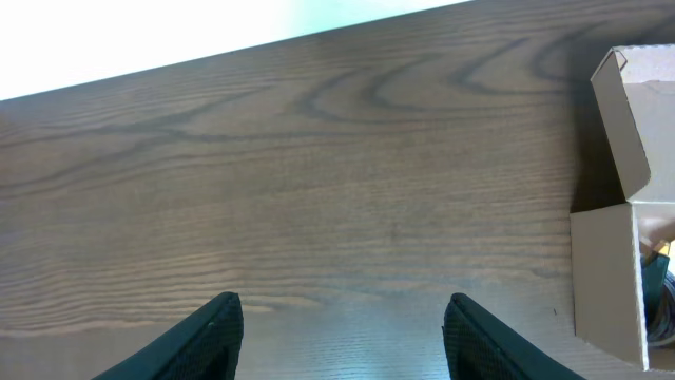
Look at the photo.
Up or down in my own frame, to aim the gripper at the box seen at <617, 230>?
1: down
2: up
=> 1
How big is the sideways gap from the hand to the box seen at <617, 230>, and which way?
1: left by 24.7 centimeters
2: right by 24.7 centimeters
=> 2
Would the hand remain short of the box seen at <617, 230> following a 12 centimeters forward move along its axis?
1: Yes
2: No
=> 1
